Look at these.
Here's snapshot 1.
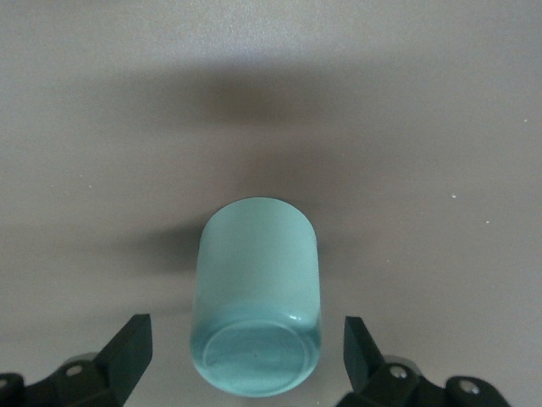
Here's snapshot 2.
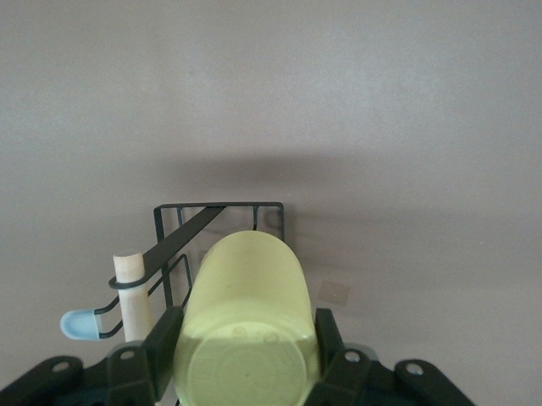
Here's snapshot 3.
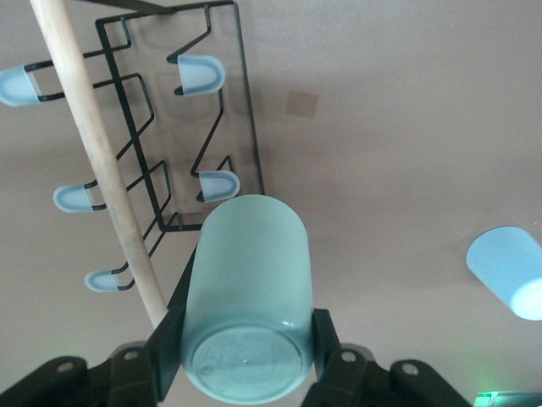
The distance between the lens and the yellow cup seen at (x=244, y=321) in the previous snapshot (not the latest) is 12.1 centimetres.
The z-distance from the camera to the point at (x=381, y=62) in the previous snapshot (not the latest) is 28.5 centimetres.
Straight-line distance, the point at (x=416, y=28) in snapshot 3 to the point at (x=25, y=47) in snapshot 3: 37.0 centimetres.
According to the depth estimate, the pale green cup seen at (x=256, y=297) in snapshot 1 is 13.0 centimetres from the camera.
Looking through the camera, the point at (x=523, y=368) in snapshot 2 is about 33.3 centimetres away.
